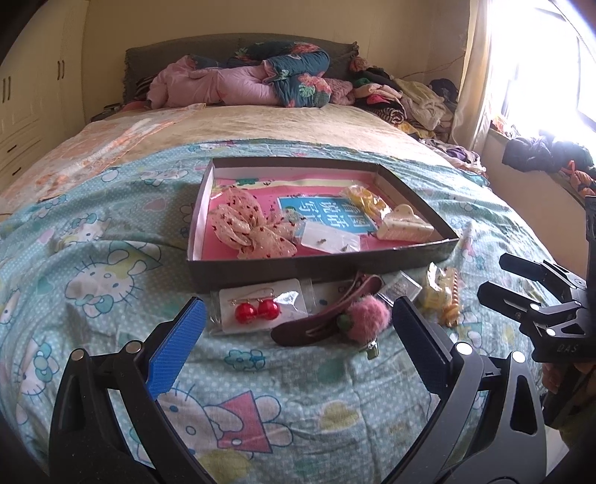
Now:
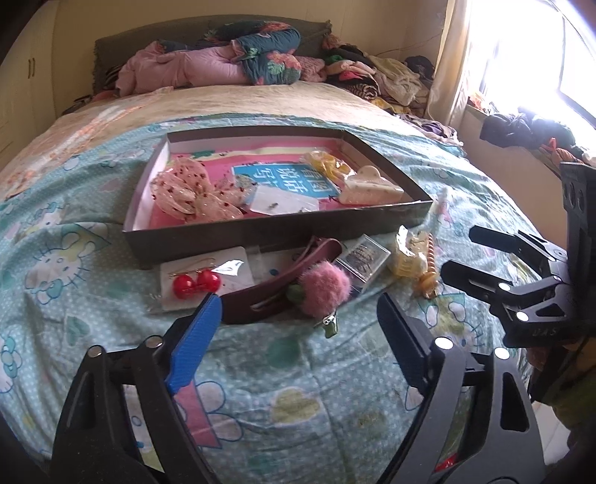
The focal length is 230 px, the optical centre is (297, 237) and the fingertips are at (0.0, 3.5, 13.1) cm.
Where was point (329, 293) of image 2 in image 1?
[373, 323]
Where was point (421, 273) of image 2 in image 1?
[446, 305]
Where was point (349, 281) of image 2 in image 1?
[389, 312]
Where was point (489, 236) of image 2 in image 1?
[517, 264]
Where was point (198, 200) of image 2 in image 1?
[254, 233]
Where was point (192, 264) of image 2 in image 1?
[250, 292]
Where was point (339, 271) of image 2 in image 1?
[381, 304]
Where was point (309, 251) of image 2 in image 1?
[355, 286]
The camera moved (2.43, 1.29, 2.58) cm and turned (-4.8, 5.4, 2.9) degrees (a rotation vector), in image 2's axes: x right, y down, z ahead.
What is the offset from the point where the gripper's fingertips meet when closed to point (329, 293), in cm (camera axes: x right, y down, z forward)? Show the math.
Match in image 1: (373, 323)
Lens distortion: too large to triangulate
Estimated depth ≈ 13.9 cm
Right of the camera = (x - centre x) * depth / focal length = (329 - 297) * 13.9 / 230 = 1.9 cm
Down from the camera = (y - centre y) * depth / focal length = (293 - 237) * 13.9 / 230 = 3.4 cm
From the fingertips = (right, down, depth) - fingertips = (1.9, 3.4, 13.9) - (0.0, 3.5, 13.1) = (1.9, -0.1, 0.8) cm
Between the fingers? maybe
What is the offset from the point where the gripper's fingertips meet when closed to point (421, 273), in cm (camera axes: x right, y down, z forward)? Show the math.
Match in image 1: (446, 305)
Lens distortion: too large to triangulate
Estimated depth ≈ 17.8 cm
Right of the camera ≈ 10.8 cm
Down from the camera ≈ 3.2 cm
From the fingertips = (right, down, depth) - fingertips = (10.8, 3.2, 17.8) - (0.0, 3.5, 13.1) = (10.8, -0.3, 4.7) cm
Between the fingers? no
